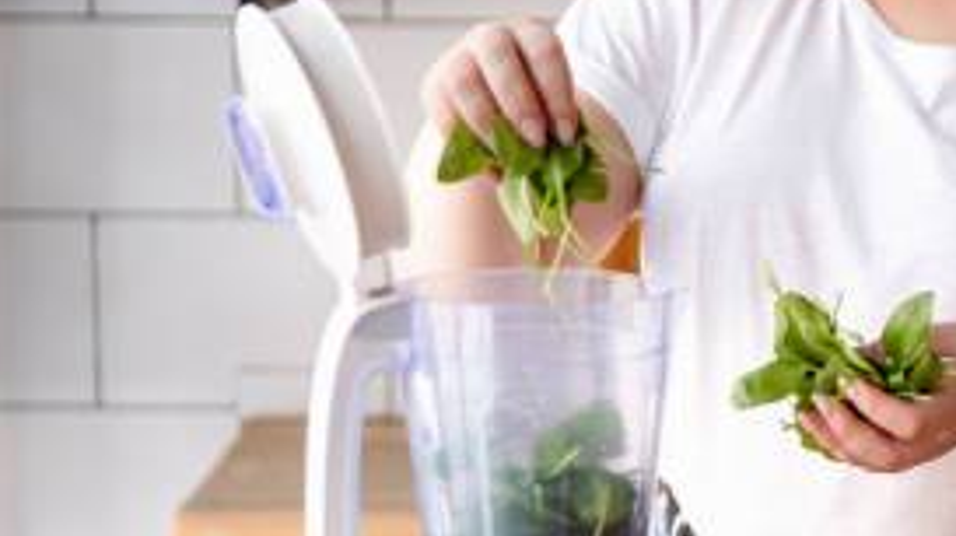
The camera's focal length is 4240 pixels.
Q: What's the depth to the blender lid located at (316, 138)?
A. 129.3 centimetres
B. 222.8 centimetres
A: B.
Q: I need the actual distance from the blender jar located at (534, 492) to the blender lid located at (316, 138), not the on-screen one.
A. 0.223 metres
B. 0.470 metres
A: A.
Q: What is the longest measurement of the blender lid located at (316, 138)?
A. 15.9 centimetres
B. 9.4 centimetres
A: A.
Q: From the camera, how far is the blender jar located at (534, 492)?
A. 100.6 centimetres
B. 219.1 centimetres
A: B.
